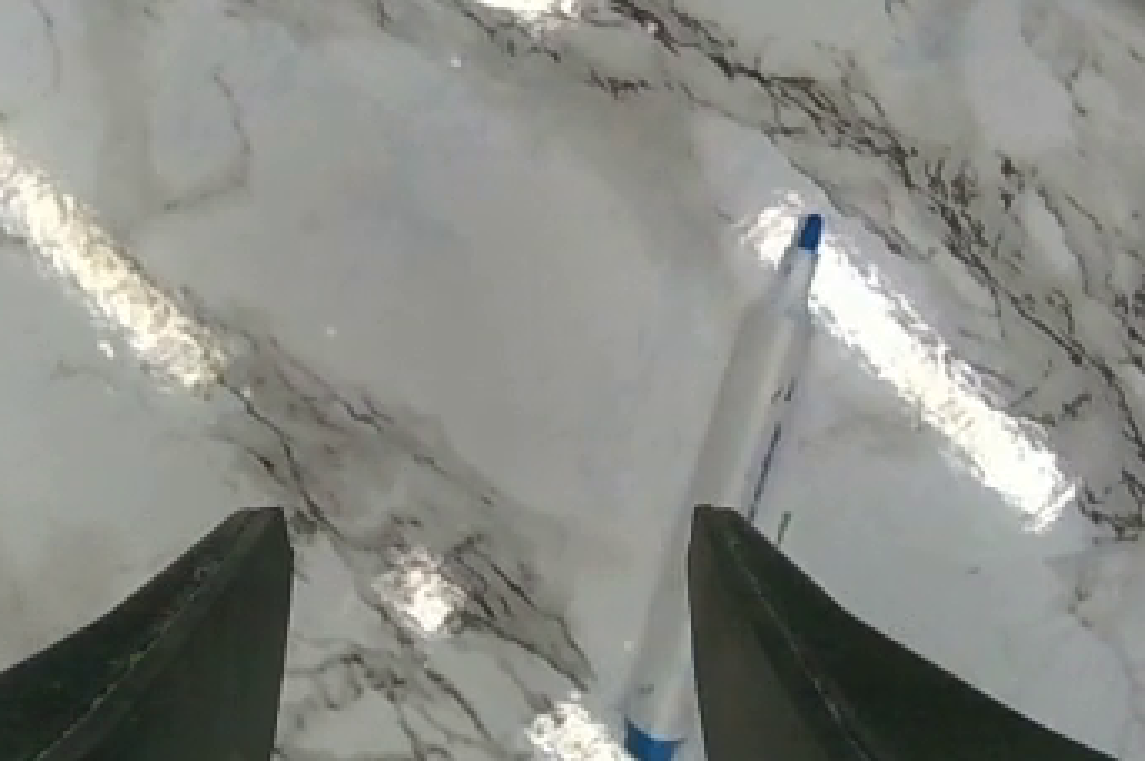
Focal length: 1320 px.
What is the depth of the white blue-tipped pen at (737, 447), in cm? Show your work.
Physical size: about 11.5 cm
Edge pixels: (639, 758), (812, 214)
Size in the image = sqrt((812 - 639)^2 + (758 - 214)^2) = 571 px
Depth = focal length * physical size / size in the image = 1320 * 11.5 / 571 = 26.6 cm
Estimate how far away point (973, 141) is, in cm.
25.3
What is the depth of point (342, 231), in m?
0.263
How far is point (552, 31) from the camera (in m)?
0.257
